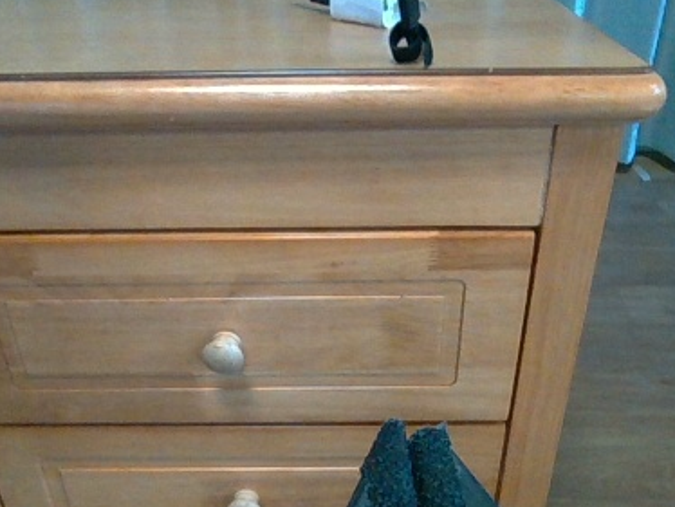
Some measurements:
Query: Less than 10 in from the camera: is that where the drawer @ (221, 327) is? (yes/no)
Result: No.
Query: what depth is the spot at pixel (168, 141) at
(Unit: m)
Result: Approx. 0.381 m.
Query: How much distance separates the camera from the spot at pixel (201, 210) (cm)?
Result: Approx. 40.2 cm.
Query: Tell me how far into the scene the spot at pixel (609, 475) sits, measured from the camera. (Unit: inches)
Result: Approx. 30.0 in.
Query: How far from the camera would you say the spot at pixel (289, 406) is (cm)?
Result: Approx. 47.0 cm.
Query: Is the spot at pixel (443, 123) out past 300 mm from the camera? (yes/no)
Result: Yes.
